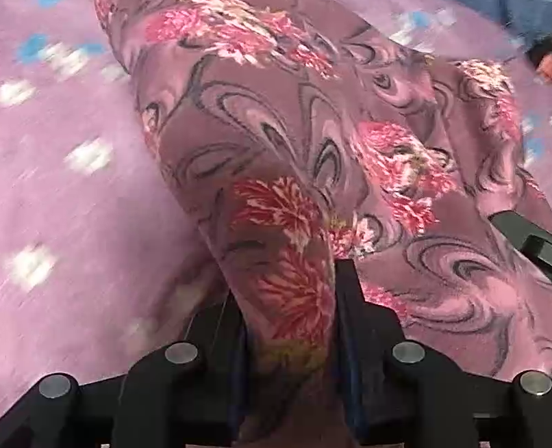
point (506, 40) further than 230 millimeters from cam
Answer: yes
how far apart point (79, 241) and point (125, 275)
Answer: 30 millimeters
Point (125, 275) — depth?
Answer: 202 millimeters
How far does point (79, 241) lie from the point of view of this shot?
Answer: 201 millimeters
